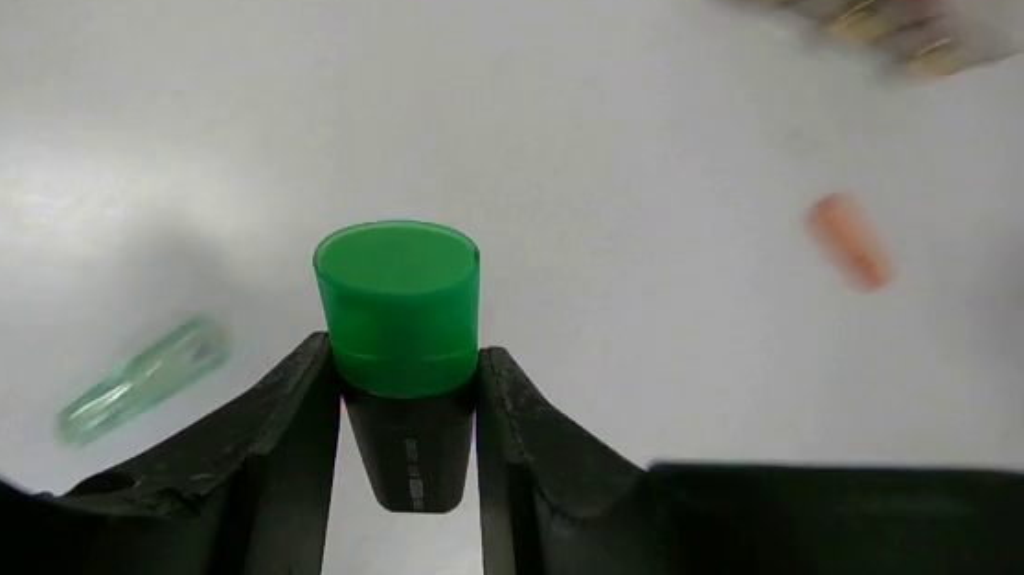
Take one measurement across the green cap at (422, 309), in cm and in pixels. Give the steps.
Actual span ~ 2.5 cm
Edge pixels: (324, 309), (477, 309)
Span in the image = 477 - 324 = 153 px
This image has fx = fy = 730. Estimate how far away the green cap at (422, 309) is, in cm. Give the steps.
Distance from the camera = focal length * actual span / span in the image = 730 * 2.5 / 153 = 11.9 cm
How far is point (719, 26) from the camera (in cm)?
48.7
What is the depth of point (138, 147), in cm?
35.8
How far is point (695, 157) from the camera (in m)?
0.482
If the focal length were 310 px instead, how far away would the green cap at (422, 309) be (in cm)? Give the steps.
Distance from the camera = focal length * actual span / span in the image = 310 * 2.5 / 153 = 5.1 cm
